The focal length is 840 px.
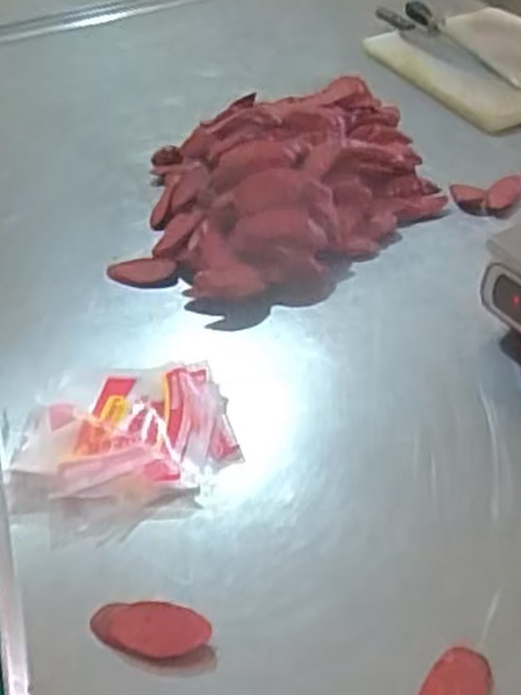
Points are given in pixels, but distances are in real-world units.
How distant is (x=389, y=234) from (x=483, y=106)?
0.394 m

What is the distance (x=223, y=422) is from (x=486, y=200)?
19.64 inches

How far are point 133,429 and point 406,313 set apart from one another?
13.13 inches

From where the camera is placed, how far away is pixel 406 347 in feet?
3.038

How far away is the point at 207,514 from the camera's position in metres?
0.774

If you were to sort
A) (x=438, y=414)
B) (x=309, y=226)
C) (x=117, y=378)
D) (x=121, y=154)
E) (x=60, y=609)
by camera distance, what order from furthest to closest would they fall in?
(x=121, y=154) > (x=309, y=226) > (x=117, y=378) > (x=438, y=414) > (x=60, y=609)

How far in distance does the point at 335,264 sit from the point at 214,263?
0.487 ft

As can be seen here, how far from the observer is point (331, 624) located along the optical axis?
2.237 feet

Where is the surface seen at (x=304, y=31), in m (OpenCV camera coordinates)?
(0.086, -0.624, 1.618)

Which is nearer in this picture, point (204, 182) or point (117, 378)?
point (117, 378)

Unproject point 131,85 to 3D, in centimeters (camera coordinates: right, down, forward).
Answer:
(-24.4, -49.4, 155.3)

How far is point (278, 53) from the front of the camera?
159.6cm

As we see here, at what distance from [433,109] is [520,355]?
0.629 meters

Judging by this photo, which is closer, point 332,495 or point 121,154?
point 332,495

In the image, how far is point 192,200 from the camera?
3.653 feet

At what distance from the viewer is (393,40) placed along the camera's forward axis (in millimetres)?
1505

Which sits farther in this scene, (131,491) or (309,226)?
(309,226)

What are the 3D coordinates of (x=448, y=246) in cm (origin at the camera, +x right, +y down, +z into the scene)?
(23.5, -12.6, 104.5)

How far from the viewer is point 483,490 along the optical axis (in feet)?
2.498

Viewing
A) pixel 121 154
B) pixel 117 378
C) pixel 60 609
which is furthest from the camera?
pixel 121 154

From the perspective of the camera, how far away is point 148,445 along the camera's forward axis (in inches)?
32.25

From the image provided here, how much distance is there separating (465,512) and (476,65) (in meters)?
0.869

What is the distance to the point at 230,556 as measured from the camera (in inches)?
29.28
